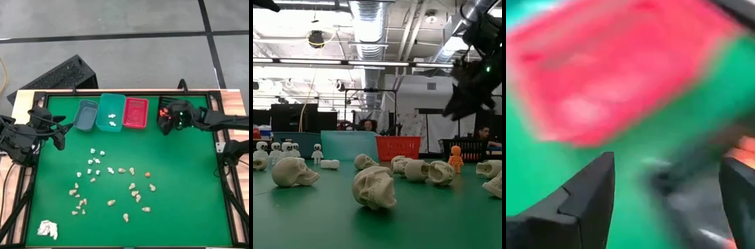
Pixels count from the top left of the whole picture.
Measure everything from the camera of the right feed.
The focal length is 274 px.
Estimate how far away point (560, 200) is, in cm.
6.9
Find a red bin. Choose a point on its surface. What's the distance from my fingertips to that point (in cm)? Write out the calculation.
Where the fingertips would meet: at (669, 168), depth: about 10.9 cm
Red bin: at (616, 62), depth: about 26.0 cm
Ahead = object depth - fingertip depth = 26.0 - 10.9 = 15.1 cm
Right of the fingertips: about -3.6 cm
Down from the fingertips: about -7.5 cm
Distance = sqrt(ahead^2 + right^2 + down^2) = sqrt(15.1^2 + (-3.6)^2 + (-7.5)^2) = 17.2 cm
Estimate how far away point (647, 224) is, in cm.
19.8
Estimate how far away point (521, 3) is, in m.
0.318
